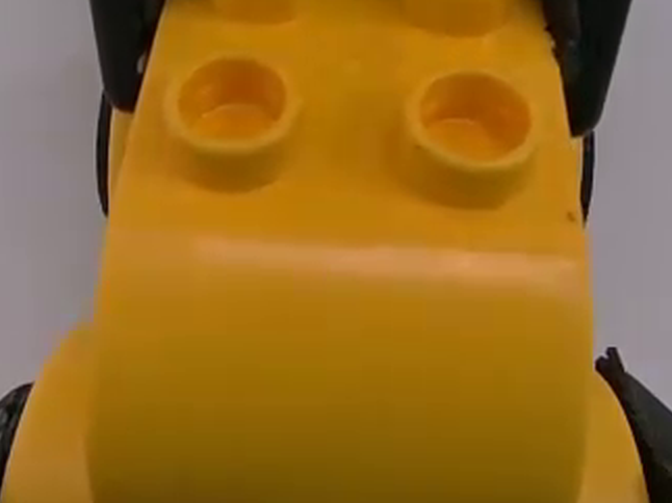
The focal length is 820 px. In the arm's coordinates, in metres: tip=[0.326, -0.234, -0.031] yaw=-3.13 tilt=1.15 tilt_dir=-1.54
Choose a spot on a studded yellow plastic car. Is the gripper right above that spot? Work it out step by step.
Studded yellow plastic car: pixel (342, 400)
Spot straight below the gripper: (282, 433)
Offset right in the image ≈ 0.007 m
Offset up in the image ≈ -0.013 m (as if seen from straight overhead; perspective puts the point's pixel above the landing spot)
Image right, in the arm's axes = (cos(yaw), sin(yaw)) = (cos(-3.13), sin(-3.13)) = (-1.000, -0.012)
Image up, in the arm's axes = (-sin(yaw), cos(yaw)) = (0.012, -1.000)
Move = offset right × image right + offset up × image up = 0.007 × (-1.000, -0.012) + (-0.013) × (0.012, -1.000) = (-0.007, 0.013) m
Target = tip + move = (0.326, -0.234) + (-0.007, 0.013) = (0.319, -0.221) m
Distance to move = √((-0.007)² + 0.013²) = 0.015 m
Lined up (within 0.02 m)? 0.015 < 0.02, so yes
